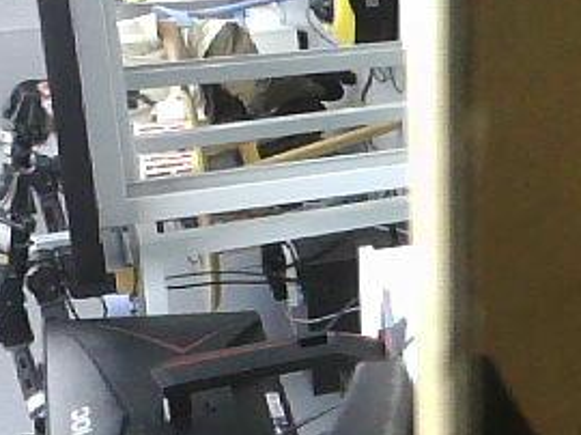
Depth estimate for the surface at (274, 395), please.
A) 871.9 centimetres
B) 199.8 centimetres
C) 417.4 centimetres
B)
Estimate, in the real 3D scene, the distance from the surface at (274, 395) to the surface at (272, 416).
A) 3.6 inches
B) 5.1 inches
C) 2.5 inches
C)
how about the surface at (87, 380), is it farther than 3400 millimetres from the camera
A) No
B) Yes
A)
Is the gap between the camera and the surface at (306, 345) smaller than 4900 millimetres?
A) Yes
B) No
A)
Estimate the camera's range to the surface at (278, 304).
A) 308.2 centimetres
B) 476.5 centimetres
A)
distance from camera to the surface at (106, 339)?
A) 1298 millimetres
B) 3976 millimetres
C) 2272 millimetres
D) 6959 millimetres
C)
